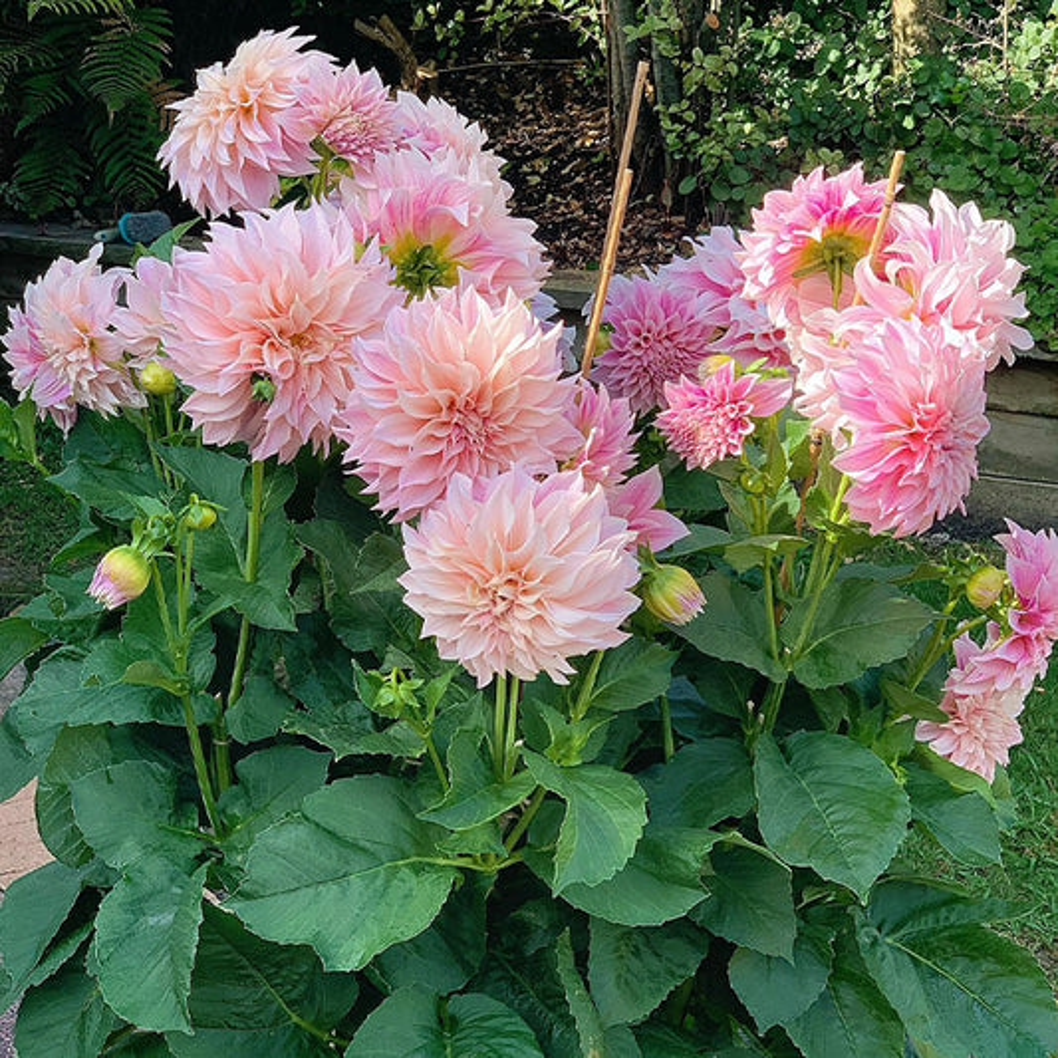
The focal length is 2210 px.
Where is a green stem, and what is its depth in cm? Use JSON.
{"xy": [586, 687], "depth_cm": 173.1}
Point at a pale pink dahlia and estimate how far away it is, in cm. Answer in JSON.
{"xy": [274, 326], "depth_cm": 167.2}
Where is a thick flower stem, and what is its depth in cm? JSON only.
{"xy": [247, 620], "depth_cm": 187.3}
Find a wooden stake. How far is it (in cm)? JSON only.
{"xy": [606, 268], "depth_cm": 175.1}
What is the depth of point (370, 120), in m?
1.94
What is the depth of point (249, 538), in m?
1.89
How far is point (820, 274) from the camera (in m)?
1.82
